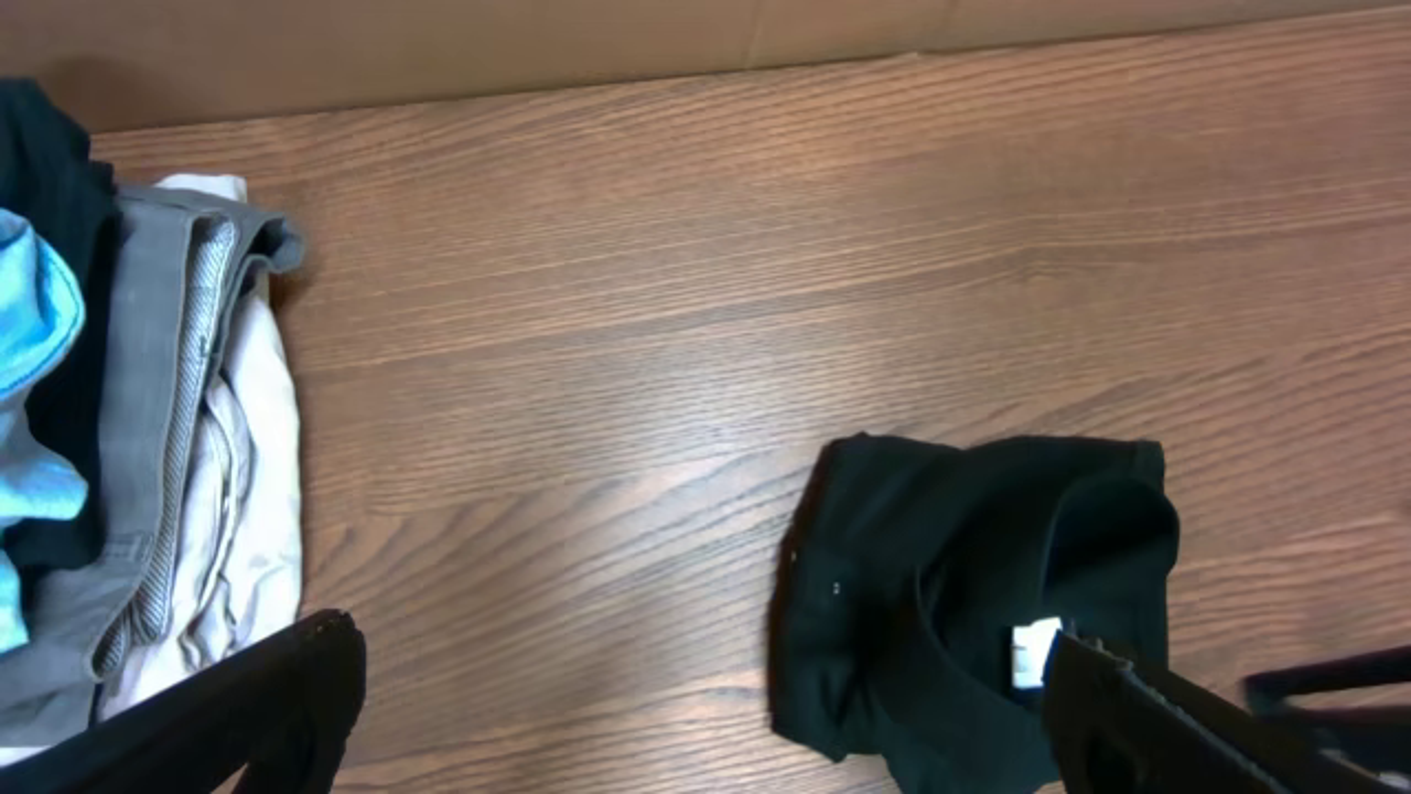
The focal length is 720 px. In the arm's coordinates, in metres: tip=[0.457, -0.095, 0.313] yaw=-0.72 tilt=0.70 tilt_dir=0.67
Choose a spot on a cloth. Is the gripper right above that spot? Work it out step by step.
Cloth: at (40, 298)
Spot straight below the gripper: (619, 588)
Offset right in the image ~ -0.227 m
Offset up in the image ~ 0.107 m
Image right, in the arm's axes = (cos(yaw), sin(yaw)) = (cos(-0.72), sin(-0.72)) = (0.752, -0.659)
Image up, in the arm's axes = (-sin(yaw), cos(yaw)) = (0.659, 0.752)
Move = offset right * image right + offset up * image up = -0.227 * (0.752, -0.659) + 0.107 * (0.659, 0.752) = (-0.100, 0.230) m
Target = tip + move = (0.457, -0.095) + (-0.100, 0.230) = (0.357, 0.135) m
Length of the move = sqrt((-0.100)**2 + 0.230**2) = 0.251 m
Lined up (within 0.02 m)? 0.251 >= 0.02, so no
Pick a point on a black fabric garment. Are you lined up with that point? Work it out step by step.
Black fabric garment: at (953, 543)
Spot straight below the gripper: (619, 588)
Offset right in the image ~ 0.175 m
Offset up in the image ~ 0.026 m
Image right, in the arm's axes = (cos(yaw), sin(yaw)) = (cos(-0.72), sin(-0.72)) = (0.752, -0.659)
Image up, in the arm's axes = (-sin(yaw), cos(yaw)) = (0.659, 0.752)
Move = offset right * image right + offset up * image up = 0.175 * (0.752, -0.659) + 0.026 * (0.659, 0.752) = (0.149, -0.096) m
Target = tip + move = (0.457, -0.095) + (0.149, -0.096) = (0.606, -0.191) m
Length of the move = sqrt(0.149**2 + (-0.096)**2) = 0.177 m
Lined up (within 0.02 m)? 0.177 >= 0.02, so no
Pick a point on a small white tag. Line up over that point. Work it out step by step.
Small white tag: at (1030, 642)
Spot straight below the gripper: (619, 588)
Offset right in the image ~ 0.197 m
Offset up in the image ~ -0.023 m
Image right, in the arm's axes = (cos(yaw), sin(yaw)) = (cos(-0.72), sin(-0.72)) = (0.752, -0.659)
Image up, in the arm's axes = (-sin(yaw), cos(yaw)) = (0.659, 0.752)
Move = offset right * image right + offset up * image up = 0.197 * (0.752, -0.659) + (-0.023) * (0.659, 0.752) = (0.133, -0.147) m
Target = tip + move = (0.457, -0.095) + (0.133, -0.147) = (0.590, -0.242) m
Length of the move = sqrt(0.133**2 + (-0.147)**2) = 0.198 m
Lined up to begin with (within 0.02 m)? 0.198 >= 0.02, so no
